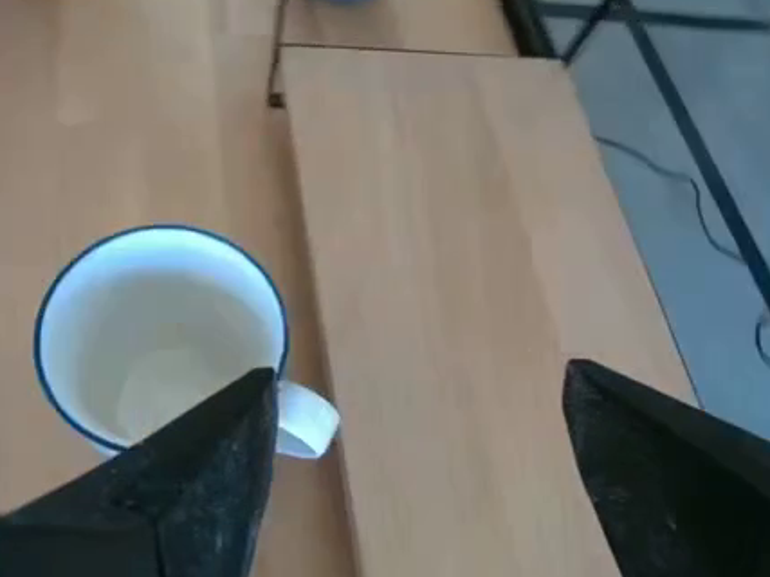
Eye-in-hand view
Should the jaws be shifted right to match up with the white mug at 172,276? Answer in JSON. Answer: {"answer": false}
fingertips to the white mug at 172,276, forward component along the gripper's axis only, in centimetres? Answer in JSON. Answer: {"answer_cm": 12}
